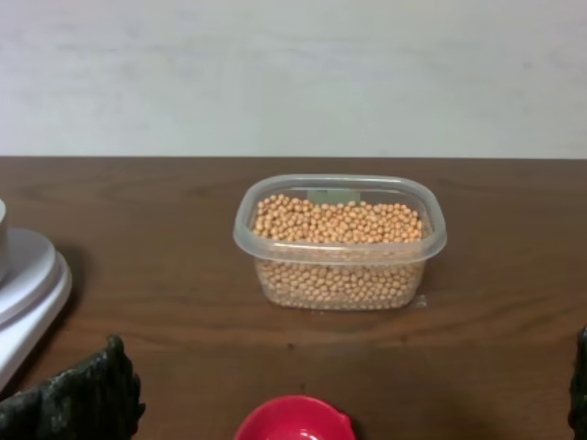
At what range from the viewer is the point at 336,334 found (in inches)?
12.93

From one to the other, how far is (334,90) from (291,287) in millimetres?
325

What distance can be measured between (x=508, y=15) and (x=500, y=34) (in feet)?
0.07

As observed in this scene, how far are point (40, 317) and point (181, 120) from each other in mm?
337

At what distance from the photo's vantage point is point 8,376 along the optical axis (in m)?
0.30

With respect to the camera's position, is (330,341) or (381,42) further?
(381,42)

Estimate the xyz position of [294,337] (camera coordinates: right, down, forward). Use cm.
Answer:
(0.1, 8.7, 32.8)

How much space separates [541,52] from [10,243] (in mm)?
610

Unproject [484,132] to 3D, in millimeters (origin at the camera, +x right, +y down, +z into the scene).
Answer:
(265, -122, 587)

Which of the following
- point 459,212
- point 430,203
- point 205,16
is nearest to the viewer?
point 430,203

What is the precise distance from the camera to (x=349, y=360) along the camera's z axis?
305mm

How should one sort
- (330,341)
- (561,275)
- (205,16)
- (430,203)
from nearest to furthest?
(330,341) < (430,203) < (561,275) < (205,16)

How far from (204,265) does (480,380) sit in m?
0.25

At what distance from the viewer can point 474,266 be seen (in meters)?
0.39

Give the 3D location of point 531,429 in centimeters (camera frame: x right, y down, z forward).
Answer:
(14.4, 12.7, 24.8)

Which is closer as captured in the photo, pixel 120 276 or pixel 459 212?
pixel 120 276

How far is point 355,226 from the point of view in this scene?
0.37 m

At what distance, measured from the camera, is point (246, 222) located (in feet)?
1.10

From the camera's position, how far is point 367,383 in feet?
0.94

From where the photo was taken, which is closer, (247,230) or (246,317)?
(247,230)

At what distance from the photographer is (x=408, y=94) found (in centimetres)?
56.7

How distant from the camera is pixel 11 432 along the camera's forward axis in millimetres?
70

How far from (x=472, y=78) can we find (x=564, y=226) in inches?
8.98
